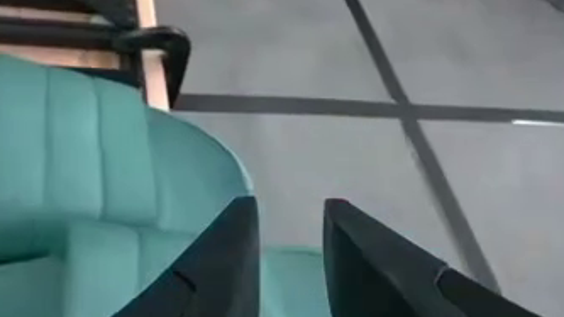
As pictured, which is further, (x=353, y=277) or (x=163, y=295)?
(x=353, y=277)

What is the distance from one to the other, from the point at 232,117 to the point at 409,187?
1.967ft

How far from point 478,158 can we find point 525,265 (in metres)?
0.400

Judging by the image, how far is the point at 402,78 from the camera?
6.905 ft

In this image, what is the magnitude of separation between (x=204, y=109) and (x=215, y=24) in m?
0.417

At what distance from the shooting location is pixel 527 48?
2539mm

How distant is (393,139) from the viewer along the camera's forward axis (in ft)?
6.200

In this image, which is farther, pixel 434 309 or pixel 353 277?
pixel 353 277

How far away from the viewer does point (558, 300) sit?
1713 millimetres

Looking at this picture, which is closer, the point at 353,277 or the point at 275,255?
the point at 353,277

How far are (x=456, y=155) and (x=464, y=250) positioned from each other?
38.0 cm

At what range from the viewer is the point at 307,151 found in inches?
68.01

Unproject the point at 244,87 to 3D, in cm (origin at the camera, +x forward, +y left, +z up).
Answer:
(180.3, 12.4, 23.5)

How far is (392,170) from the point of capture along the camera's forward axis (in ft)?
5.906

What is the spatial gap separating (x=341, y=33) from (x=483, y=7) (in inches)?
35.43

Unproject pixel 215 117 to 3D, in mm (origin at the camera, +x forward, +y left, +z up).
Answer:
(1688, 205, 126)

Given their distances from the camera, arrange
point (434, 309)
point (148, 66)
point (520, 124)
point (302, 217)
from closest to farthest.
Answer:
point (434, 309) → point (148, 66) → point (302, 217) → point (520, 124)

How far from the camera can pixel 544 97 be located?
7.681 feet

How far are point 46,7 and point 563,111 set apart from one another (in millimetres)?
2262

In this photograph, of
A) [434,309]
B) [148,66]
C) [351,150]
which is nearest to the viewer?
[434,309]

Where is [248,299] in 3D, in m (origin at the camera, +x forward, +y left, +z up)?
(0.076, 0.005, -0.019)

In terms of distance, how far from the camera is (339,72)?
2009mm

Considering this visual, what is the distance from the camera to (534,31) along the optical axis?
2.654m
